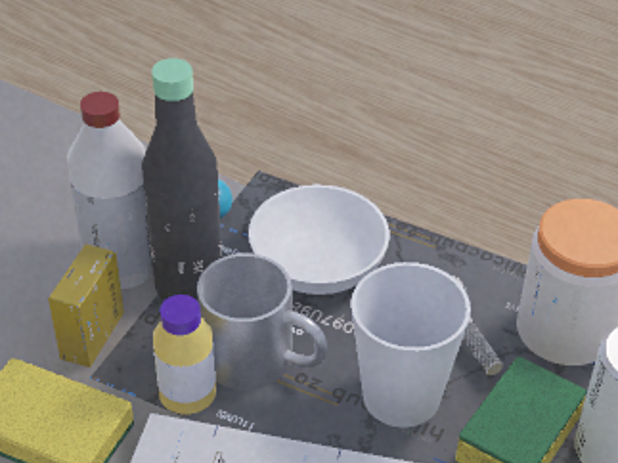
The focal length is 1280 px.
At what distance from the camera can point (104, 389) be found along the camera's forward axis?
1.045m

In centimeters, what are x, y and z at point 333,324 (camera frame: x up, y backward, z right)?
(-8.0, -109.8, 2.1)

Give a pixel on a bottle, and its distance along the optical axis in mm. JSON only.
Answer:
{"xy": [180, 186], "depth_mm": 1013}

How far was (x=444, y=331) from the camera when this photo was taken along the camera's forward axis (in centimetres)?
101.1

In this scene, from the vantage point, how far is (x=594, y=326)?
1026 mm

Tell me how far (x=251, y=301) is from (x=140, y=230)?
112 mm

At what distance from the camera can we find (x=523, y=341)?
1.077 metres

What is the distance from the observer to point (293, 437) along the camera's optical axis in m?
1.011

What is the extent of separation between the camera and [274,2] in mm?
2767

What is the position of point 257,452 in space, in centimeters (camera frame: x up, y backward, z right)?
(-16.9, -97.6, -3.9)

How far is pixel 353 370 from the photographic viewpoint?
3.481 ft

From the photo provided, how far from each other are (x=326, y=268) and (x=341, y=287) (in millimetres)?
55

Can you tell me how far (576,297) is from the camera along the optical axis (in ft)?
3.287

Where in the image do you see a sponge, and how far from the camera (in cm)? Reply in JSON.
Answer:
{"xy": [48, 423], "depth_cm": 98.6}
